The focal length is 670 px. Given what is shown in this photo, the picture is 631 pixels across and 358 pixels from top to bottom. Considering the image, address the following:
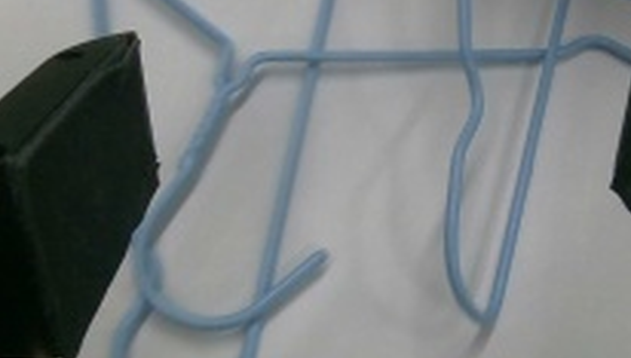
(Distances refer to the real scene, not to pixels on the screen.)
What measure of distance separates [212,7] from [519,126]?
12.9 cm

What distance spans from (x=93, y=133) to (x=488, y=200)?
0.584 ft

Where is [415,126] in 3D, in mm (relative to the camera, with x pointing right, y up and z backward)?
(38, 20, -249)

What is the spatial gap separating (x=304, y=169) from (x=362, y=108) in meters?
0.034

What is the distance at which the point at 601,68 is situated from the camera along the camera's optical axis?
271mm

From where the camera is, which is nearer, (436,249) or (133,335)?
(133,335)

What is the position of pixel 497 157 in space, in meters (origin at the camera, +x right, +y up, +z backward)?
(0.069, 0.008, -0.248)

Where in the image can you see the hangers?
(362,59)

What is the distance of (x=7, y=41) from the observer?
0.245 m

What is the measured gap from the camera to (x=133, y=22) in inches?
9.98

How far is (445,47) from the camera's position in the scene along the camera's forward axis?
26.6 cm

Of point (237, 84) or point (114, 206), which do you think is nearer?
point (114, 206)

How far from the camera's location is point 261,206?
23.0 cm

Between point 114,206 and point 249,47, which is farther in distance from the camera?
point 249,47

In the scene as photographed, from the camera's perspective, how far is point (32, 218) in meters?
0.076

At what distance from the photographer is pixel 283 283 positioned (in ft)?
0.713

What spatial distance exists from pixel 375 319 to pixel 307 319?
0.022m

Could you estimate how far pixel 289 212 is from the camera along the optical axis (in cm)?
23.0
